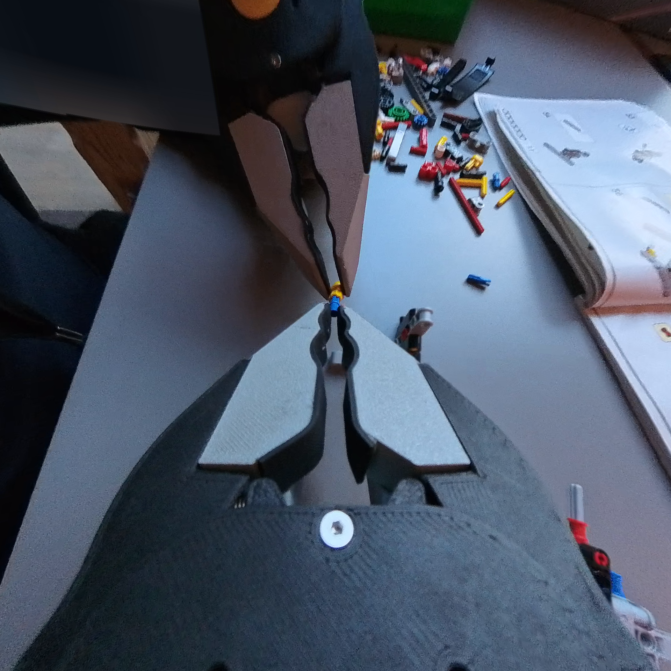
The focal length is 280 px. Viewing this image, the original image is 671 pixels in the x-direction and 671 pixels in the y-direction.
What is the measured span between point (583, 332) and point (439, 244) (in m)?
0.118

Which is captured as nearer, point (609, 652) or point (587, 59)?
point (609, 652)

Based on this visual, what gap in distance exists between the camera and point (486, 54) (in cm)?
35.4

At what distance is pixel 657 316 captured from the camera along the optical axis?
201mm

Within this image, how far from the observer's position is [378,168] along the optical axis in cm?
25.4

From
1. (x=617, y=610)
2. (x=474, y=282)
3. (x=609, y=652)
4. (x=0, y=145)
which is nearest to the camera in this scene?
(x=609, y=652)

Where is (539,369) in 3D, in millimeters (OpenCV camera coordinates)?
(133, 22, 183)

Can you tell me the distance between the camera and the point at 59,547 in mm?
130

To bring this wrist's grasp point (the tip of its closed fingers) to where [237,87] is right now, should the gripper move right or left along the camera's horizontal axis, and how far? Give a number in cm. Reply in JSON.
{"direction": "left", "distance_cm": 4.8}

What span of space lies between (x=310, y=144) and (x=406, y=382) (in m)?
0.127

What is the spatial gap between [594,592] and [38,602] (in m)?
0.201

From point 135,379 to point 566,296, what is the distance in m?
0.296

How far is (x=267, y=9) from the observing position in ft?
0.408

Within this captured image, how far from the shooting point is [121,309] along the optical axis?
180 mm

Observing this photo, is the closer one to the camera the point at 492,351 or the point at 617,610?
the point at 617,610

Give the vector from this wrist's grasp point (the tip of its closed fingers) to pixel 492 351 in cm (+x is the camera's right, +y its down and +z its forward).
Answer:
(10.5, 2.5, 3.4)

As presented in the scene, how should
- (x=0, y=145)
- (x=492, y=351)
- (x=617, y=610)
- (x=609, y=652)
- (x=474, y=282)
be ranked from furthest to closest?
(x=0, y=145) → (x=474, y=282) → (x=492, y=351) → (x=617, y=610) → (x=609, y=652)

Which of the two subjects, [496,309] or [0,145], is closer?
[496,309]

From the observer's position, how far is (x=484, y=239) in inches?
8.94

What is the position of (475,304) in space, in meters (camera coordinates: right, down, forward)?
(0.100, -0.022, 0.201)

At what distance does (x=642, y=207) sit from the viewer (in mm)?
226

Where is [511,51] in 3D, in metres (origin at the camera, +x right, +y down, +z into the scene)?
(0.226, -0.364, 0.361)

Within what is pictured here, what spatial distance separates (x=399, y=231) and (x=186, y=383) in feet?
0.613

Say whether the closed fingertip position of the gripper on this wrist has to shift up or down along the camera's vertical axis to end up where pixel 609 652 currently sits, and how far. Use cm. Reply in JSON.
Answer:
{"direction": "down", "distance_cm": 5.9}

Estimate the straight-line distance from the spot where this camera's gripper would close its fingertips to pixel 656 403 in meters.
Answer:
0.206

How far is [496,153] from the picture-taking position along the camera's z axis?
10.81 inches
